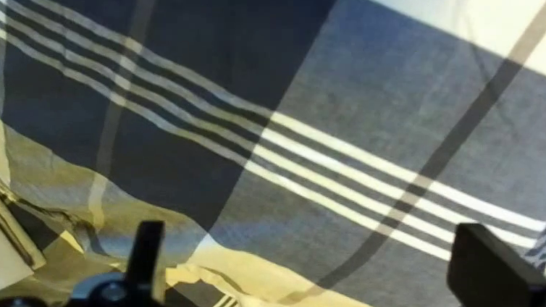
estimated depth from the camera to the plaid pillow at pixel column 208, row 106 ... 268 mm
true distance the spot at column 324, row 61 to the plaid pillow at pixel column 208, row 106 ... 62 mm
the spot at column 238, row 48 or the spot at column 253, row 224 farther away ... the spot at column 253, row 224
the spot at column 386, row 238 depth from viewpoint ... 293 mm
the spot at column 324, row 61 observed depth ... 245 mm
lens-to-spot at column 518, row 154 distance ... 267 mm
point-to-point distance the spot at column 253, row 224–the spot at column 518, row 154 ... 134 mm
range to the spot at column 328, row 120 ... 263 mm
